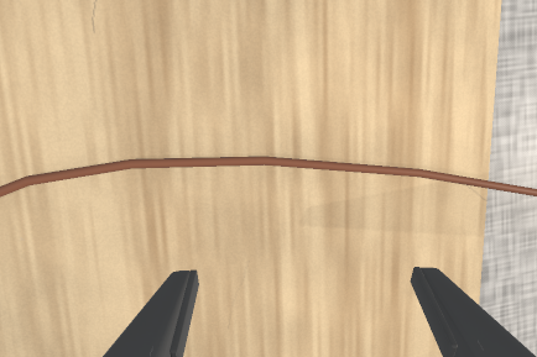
By how much should the gripper move forward to bring its tips level with point (6, 308)?
0.8 cm more.
how much do we shift the wrist sideways to center the fingers on point (6, 308)
Approximately 10.6 cm left.
